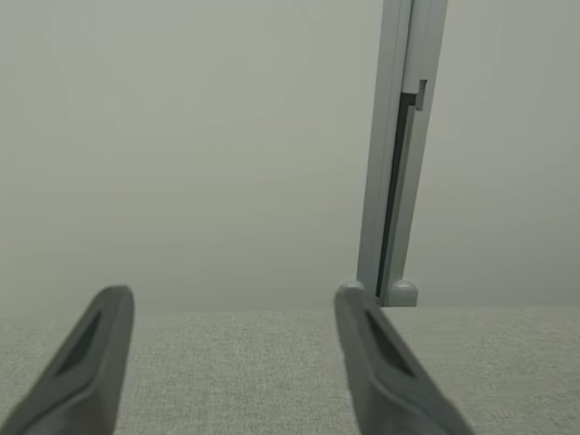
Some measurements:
Please tell me whether the surface at (223,67) or the surface at (197,266) is farther from the camera. Return JSON. Answer: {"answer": "surface at (197,266)"}
Depth to the surface at (80,210), please. (Unit: metres) Return JSON. Answer: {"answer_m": 0.666}
Quick one: the surface at (199,272) nearer the lens than the surface at (316,338)? Return JSON. Answer: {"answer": false}
How far is the surface at (107,37) from where the picture was taken? (Unit: metres) Return JSON. Answer: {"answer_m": 0.592}
Estimate the camera's range to the surface at (145,73). (Unit: metres) Return JSON. Answer: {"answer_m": 0.609}
Kindly provide the distance between the surface at (80,210) and the surface at (223,67). (Unit: metres) Return JSON. Answer: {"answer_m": 0.257}
Now find how far the surface at (316,338) is from the surface at (199,272). (Unit: metres) Return JSON. Answer: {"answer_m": 0.345}
